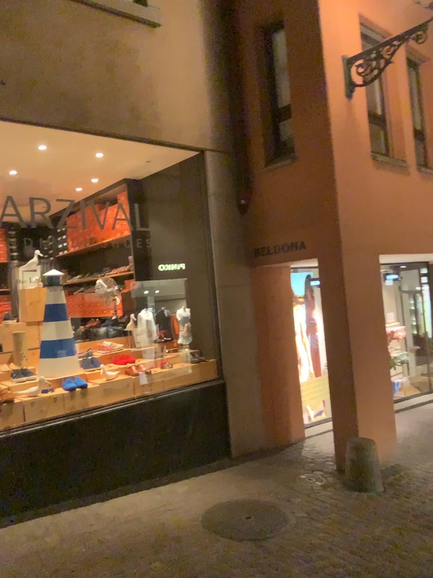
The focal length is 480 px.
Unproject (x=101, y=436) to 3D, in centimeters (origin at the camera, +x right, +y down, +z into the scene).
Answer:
(-102, 137, 430)

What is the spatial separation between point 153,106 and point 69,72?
2.89 feet

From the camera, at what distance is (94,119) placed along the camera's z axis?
4.40m

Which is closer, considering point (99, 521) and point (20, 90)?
point (99, 521)

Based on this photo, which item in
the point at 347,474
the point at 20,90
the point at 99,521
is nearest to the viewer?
the point at 99,521

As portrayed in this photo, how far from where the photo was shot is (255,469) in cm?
477

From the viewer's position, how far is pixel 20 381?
165 inches

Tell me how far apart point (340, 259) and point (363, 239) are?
1.16 feet

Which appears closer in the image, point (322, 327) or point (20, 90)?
point (20, 90)

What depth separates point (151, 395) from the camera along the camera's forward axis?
4.67m

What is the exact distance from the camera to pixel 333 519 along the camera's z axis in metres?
3.63

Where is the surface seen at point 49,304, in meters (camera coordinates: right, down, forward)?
(-1.59, 0.21, 4.58)

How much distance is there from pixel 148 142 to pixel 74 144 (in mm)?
710

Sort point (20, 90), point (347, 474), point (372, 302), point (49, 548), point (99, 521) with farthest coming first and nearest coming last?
point (372, 302) → point (347, 474) → point (20, 90) → point (99, 521) → point (49, 548)

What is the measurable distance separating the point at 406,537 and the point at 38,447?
2873 millimetres

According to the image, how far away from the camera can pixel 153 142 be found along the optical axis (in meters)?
4.76

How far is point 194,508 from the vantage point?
152 inches

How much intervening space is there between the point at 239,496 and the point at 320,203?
285 centimetres

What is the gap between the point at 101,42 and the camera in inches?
177

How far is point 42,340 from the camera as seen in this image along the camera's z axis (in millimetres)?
4520

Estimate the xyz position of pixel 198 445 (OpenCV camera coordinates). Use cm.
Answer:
(-18, 167, 494)

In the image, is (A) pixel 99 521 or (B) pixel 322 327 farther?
(B) pixel 322 327

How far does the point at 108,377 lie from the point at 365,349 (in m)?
2.51
